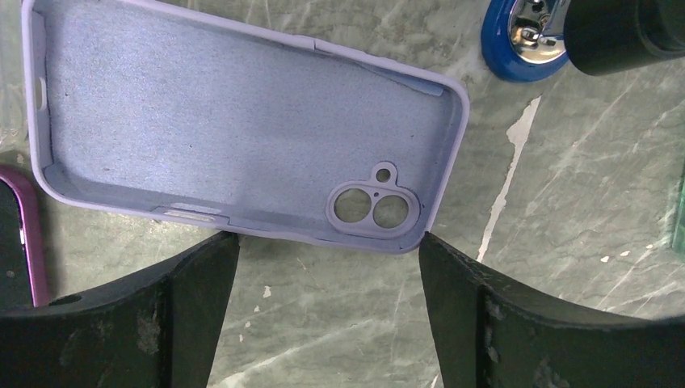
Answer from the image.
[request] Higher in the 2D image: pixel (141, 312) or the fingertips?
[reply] the fingertips
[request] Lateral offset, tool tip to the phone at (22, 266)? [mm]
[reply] left: 120 millimeters
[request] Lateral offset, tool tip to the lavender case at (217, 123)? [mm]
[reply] left: 41 millimeters
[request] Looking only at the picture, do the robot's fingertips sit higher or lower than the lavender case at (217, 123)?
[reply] lower
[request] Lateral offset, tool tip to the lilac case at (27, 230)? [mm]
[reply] left: 114 millimeters
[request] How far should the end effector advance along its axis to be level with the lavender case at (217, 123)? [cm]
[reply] 2.4 centimeters
